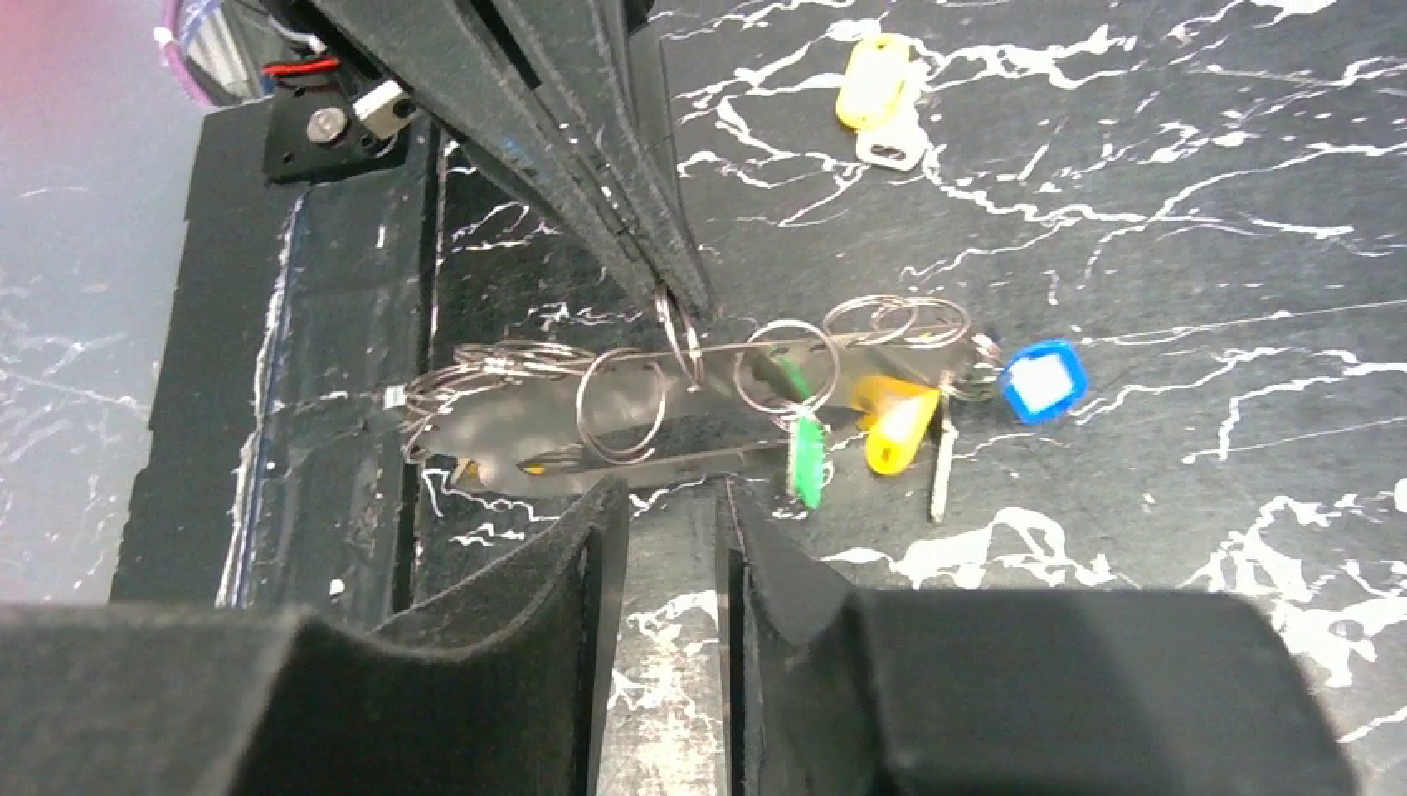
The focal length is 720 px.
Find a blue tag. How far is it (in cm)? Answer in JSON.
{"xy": [1042, 377], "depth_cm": 23.1}
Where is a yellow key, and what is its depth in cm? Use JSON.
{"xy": [876, 70], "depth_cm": 28.7}
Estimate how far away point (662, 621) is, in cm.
23.2
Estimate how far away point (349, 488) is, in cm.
27.3
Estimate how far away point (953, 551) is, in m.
0.22
